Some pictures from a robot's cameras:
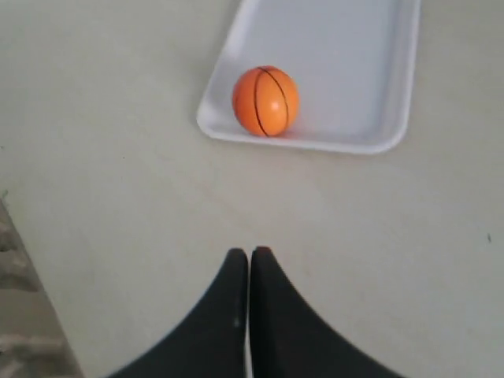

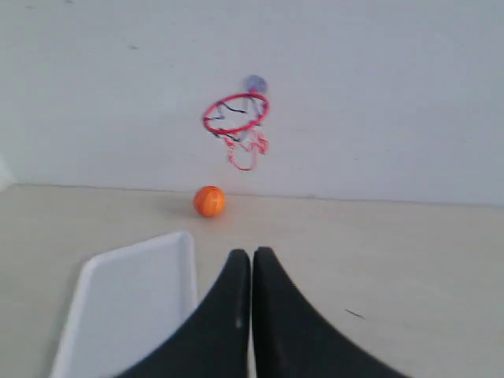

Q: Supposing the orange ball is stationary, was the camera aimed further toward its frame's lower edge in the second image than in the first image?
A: no
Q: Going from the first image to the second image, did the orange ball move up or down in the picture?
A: down
